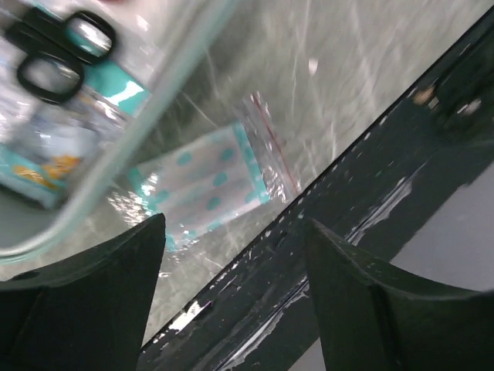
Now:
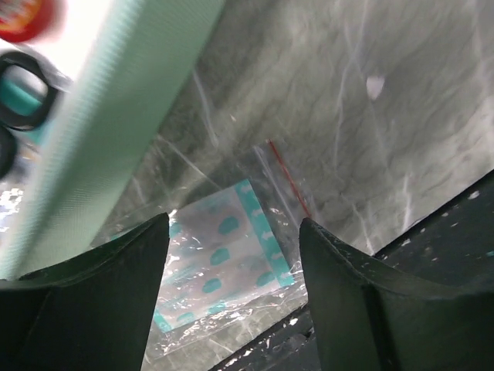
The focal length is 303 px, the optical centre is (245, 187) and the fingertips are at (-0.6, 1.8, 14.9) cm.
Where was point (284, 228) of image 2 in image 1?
[263, 157]
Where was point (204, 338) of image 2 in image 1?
[201, 256]
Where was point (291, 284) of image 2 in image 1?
[267, 201]
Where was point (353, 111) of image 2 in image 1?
[302, 81]
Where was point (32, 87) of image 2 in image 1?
[102, 39]
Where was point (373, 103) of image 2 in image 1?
[312, 76]
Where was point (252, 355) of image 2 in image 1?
[238, 268]
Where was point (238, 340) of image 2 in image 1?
[227, 256]
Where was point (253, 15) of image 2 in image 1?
[244, 13]
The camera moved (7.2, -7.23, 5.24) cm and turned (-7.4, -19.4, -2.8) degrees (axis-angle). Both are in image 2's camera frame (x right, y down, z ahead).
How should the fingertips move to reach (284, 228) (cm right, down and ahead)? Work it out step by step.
Match in image 1: (263, 157)
Lens distortion: small
With the camera's turn undone = (263, 157) rotated by (7.4, 19.4, 2.8) degrees = (377, 116)
Disparity in y = 116 - 228 = -112 px
Pixels from centre = 116 - 187 = -71 px
Depth = (focal length · move down - pixels from centre · move ahead) / disparity = (303 · (-7.23) - (-71) · 5.24) / (-112) = (-2190.69 - (-372.04)) / (-112) = -1818.65 / (-112) = 16.2 cm
Right of the camera = (x - centre x) · depth / focal length = (284 - 245) · 16.2 / 303 = 2.1 cm
Down from the camera = (y - centre y) · depth / focal length = (228 - 187) · 16.2 / 303 = 2.2 cm
Offset = (right, down, depth) - fingertips = (2.1, 2.2, 16.2) - (-0.6, 1.8, 14.9) = (2.7, 0.4, 1.3) cm
Is that point where the fingertips would close? maybe
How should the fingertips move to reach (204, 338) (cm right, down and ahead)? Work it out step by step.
Match in image 1: (201, 256)
Lens distortion: small
With the camera's turn undone = (201, 256) rotated by (7.4, 19.4, 2.8) degrees = (302, 216)
Disparity in y = 216 - 338 = -122 px
Pixels from centre = 216 - 187 = 29 px
Depth = (focal length · move down - pixels from centre · move ahead) / disparity = (303 · (-7.23) - 29 · 5.24) / (-122) = (-2190.69 - 151.96) / (-122) = -2342.65 / (-122) = 19.2 cm
Right of the camera = (x - centre x) · depth / focal length = (204 - 245) · 19.2 / 303 = -2.6 cm
Down from the camera = (y - centre y) · depth / focal length = (338 - 187) · 19.2 / 303 = 9.6 cm
Offset = (right, down, depth) - fingertips = (-2.6, 9.6, 19.2) - (-0.6, 1.8, 14.9) = (-2.0, 7.8, 4.3) cm
Is that point where the fingertips would close? no
